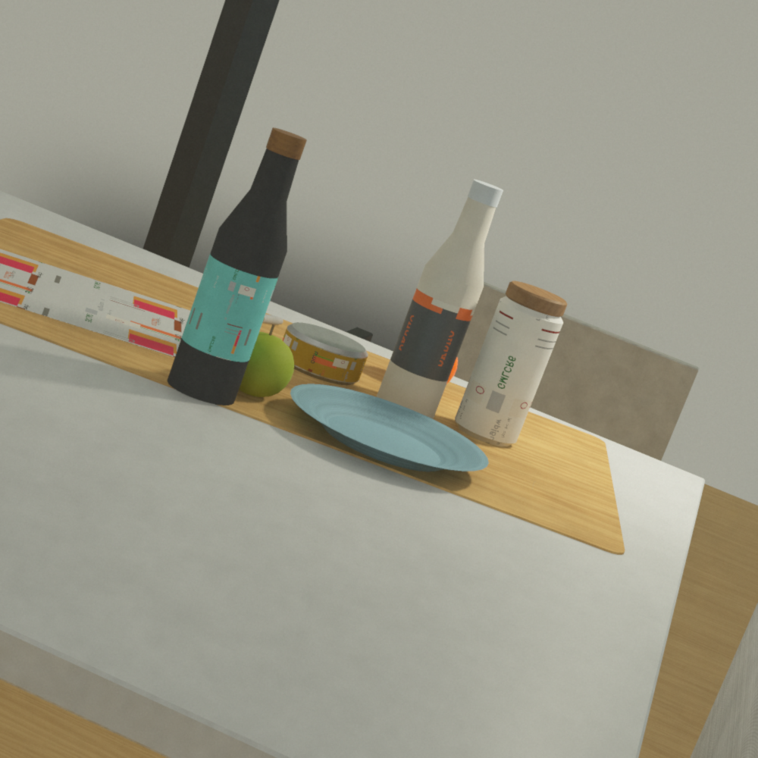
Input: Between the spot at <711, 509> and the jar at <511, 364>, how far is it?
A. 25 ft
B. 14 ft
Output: B
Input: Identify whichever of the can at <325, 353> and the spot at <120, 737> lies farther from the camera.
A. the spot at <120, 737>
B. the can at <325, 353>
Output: A
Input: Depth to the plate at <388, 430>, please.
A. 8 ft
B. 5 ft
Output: B
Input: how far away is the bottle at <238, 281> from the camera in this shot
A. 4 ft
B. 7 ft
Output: A
